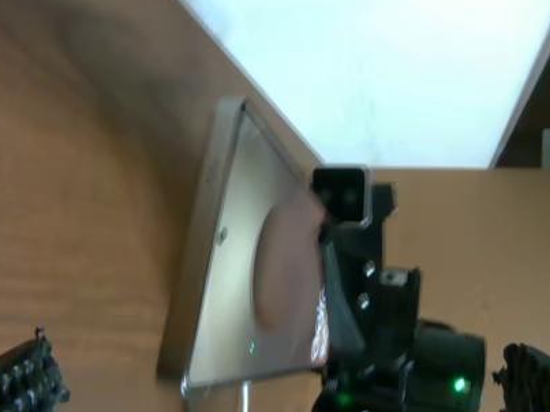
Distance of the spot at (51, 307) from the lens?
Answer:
About 12.4 in.
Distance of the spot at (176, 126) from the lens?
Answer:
About 18.0 in.
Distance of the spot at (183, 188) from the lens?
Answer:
About 18.7 in.
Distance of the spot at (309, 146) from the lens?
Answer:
About 35.7 in.
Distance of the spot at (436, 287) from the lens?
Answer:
About 35.8 in.
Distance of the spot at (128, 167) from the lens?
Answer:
About 15.3 in.
